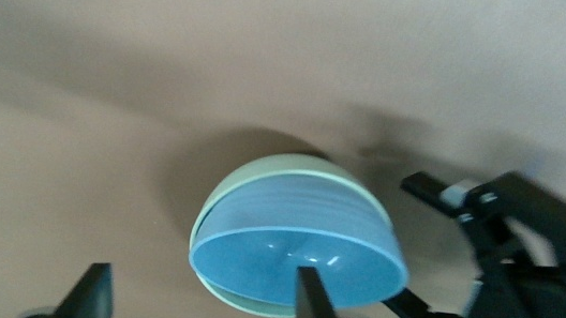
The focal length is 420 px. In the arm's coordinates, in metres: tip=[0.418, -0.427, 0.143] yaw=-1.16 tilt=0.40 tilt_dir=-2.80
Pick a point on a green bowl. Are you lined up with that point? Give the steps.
Green bowl: pixel (274, 165)
Spot straight below the gripper: (219, 128)
Gap right in the image ≈ 0.038 m
Gap up in the image ≈ -0.011 m
Image right, in the arm's axes = (cos(yaw), sin(yaw)) = (cos(-1.16), sin(-1.16)) = (0.399, -0.917)
Image up, in the arm's axes = (-sin(yaw), cos(yaw)) = (0.917, 0.399)
Move = gap right * image right + gap up * image up = 0.038 * (0.399, -0.917) + (-0.011) * (0.917, 0.399) = (0.005, -0.039) m
Target = tip + move = (0.418, -0.427) + (0.005, -0.039) = (0.423, -0.466) m
Length of the move = sqrt(0.005^2 + (-0.039)^2) = 0.039 m
Lined up (within 0.02 m)? 0.039 >= 0.02, so no
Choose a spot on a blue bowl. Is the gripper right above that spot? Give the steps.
Blue bowl: pixel (296, 258)
Spot straight below the gripper: (219, 128)
Gap right in the image ≈ 0.057 m
Gap up in the image ≈ -0.100 m
Image right, in the arm's axes = (cos(yaw), sin(yaw)) = (cos(-1.16), sin(-1.16)) = (0.399, -0.917)
Image up, in the arm's axes = (-sin(yaw), cos(yaw)) = (0.917, 0.399)
Move = gap right * image right + gap up * image up = 0.057 * (0.399, -0.917) + (-0.100) * (0.917, 0.399) = (-0.069, -0.092) m
Target = tip + move = (0.418, -0.427) + (-0.069, -0.092) = (0.349, -0.519) m
Length of the move = sqrt((-0.069)^2 + (-0.092)^2) = 0.115 m
Lined up (within 0.02 m)? 0.115 >= 0.02, so no
